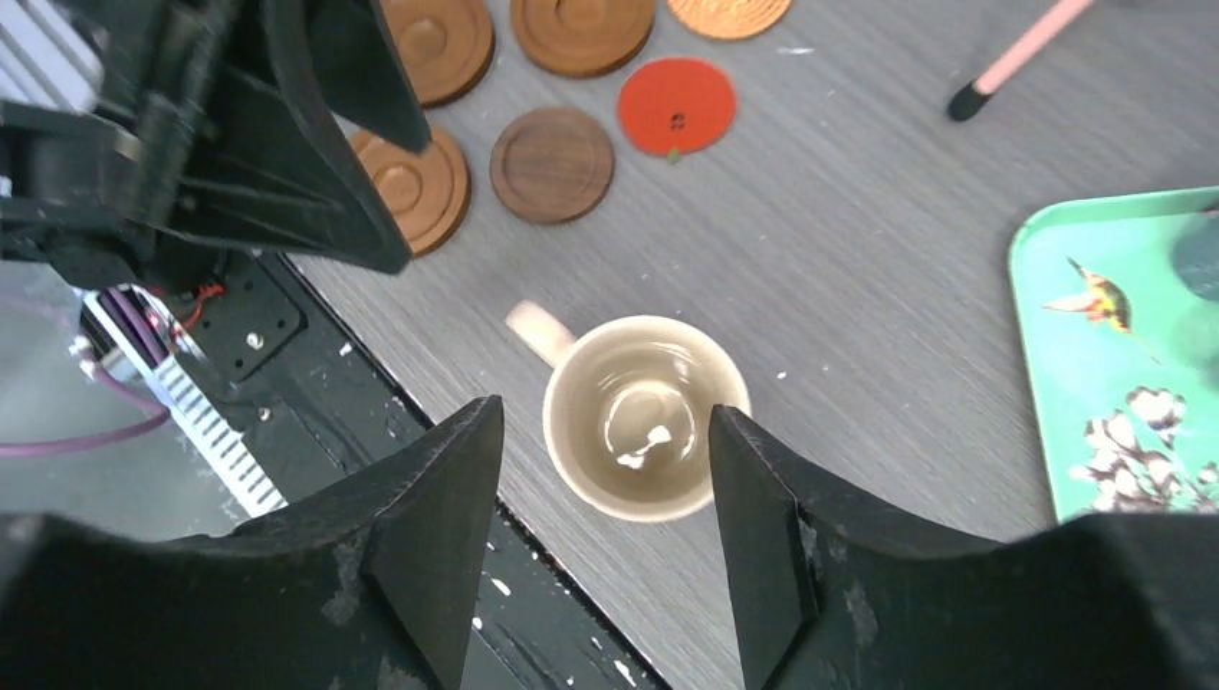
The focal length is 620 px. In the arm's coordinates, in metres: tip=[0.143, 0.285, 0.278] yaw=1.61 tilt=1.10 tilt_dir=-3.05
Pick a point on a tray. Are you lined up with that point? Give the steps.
Tray: at (1119, 324)
Where the gripper would land, going straight down: (648, 458)
Offset right in the picture ≈ 0.304 m
Offset up in the picture ≈ 0.086 m
Picture right, in the arm's axes = (cos(yaw), sin(yaw)) = (cos(1.61), sin(1.61)) = (-0.039, 0.999)
Picture up, in the arm's axes = (-sin(yaw), cos(yaw)) = (-0.999, -0.039)
Move = offset right × picture right + offset up × picture up = 0.304 × (-0.039, 0.999) + 0.086 × (-0.999, -0.039) = (-0.098, 0.300) m
Goal = tip + move = (0.143, 0.285) + (-0.098, 0.300) = (0.045, 0.585) m
Length of the move = √((-0.098)² + 0.300²) = 0.316 m
Lined up (within 0.02 m)? 0.316 ≥ 0.02, so no
